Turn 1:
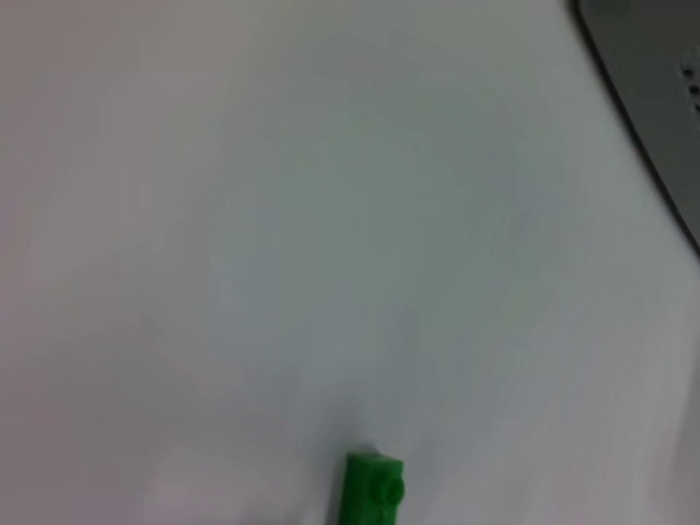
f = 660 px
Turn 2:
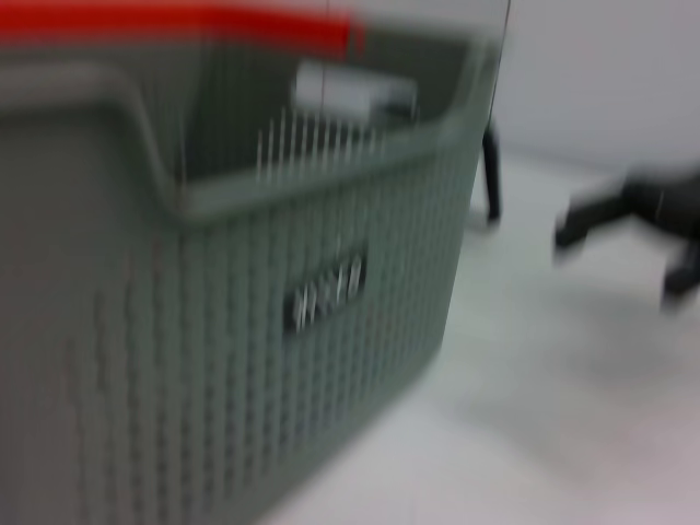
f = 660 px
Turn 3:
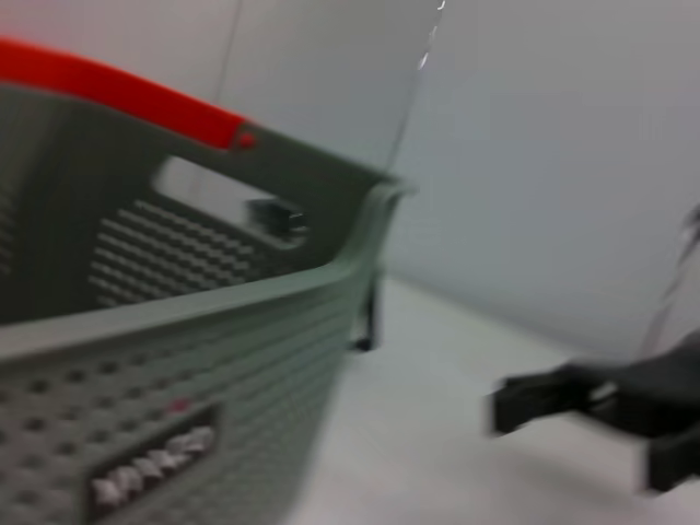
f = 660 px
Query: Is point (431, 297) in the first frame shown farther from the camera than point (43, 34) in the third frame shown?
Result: nope
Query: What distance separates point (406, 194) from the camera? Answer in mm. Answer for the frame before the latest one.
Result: 328
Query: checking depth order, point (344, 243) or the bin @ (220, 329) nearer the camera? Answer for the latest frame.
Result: bin @ (220, 329)
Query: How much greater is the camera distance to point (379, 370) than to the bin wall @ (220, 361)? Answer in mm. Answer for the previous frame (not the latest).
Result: 112
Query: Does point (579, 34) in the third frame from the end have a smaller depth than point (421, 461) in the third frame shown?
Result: yep
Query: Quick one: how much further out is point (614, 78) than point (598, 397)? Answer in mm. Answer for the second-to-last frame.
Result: 498
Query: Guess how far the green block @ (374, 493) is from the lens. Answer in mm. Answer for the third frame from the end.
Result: 195
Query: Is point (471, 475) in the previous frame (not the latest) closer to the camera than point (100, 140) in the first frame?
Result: nope
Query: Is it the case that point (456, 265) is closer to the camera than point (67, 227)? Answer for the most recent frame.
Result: nope
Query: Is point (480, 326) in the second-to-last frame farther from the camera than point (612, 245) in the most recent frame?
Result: nope
